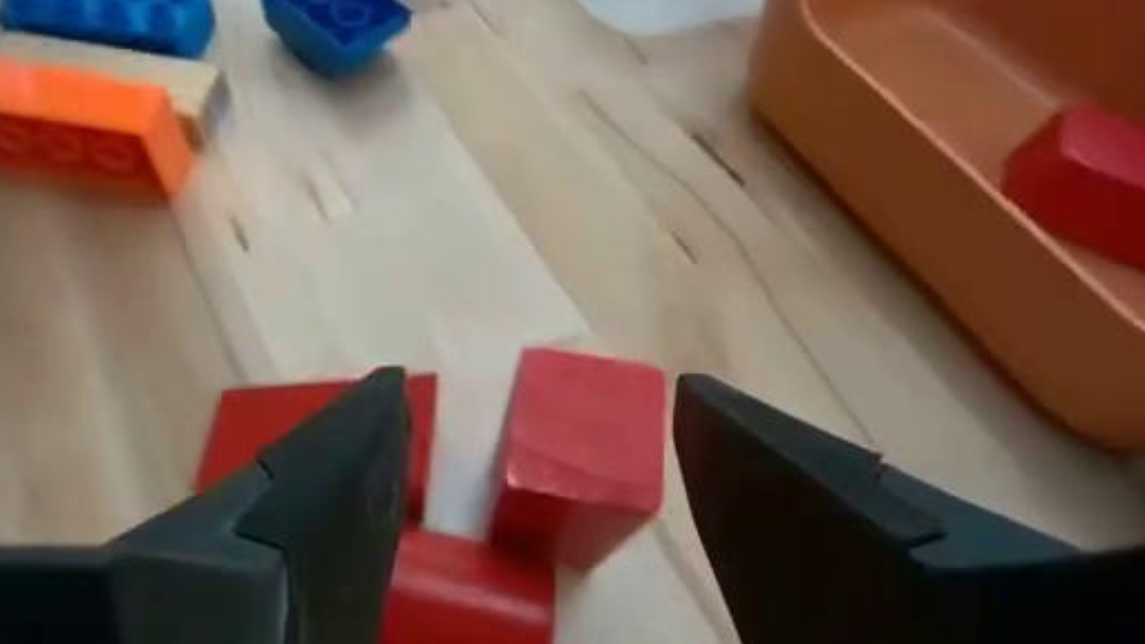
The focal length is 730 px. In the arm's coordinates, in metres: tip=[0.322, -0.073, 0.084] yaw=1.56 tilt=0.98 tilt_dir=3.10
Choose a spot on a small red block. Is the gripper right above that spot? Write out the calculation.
Small red block: at (468, 616)
Where the gripper would land: (533, 472)
Gap right in the picture ≈ -0.010 m
Gap up in the picture ≈ -0.018 m
Picture right, in the arm's axes = (cos(yaw), sin(yaw)) = (cos(1.56), sin(1.56)) = (0.011, 1.000)
Picture up, in the arm's axes = (-sin(yaw), cos(yaw)) = (-1.000, 0.011)
Move = gap right × picture right + gap up × picture up = -0.010 × (0.011, 1.000) + (-0.018) × (-1.000, 0.011) = (0.018, -0.010) m
New position = tip + move = (0.322, -0.073) + (0.018, -0.010) = (0.340, -0.083) m
Length of the move = √(0.018² + (-0.010)²) = 0.021 m
Lined up (within 0.02 m)? 0.021 ≥ 0.02, so no
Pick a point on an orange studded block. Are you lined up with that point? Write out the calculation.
Orange studded block: at (61, 126)
Where the gripper would land: (533, 472)
Gap right in the picture ≈ -0.132 m
Gap up in the picture ≈ 0.109 m
Picture right, in the arm's axes = (cos(yaw), sin(yaw)) = (cos(1.56), sin(1.56)) = (0.011, 1.000)
Picture up, in the arm's axes = (-sin(yaw), cos(yaw)) = (-1.000, 0.011)
Move = gap right × picture right + gap up × picture up = -0.132 × (0.011, 1.000) + 0.109 × (-1.000, 0.011) = (-0.110, -0.131) m
New position = tip + move = (0.322, -0.073) + (-0.110, -0.131) = (0.212, -0.204) m
Length of the move = √((-0.110)² + (-0.131)²) = 0.171 m
Lined up (within 0.02 m)? 0.171 ≥ 0.02, so no
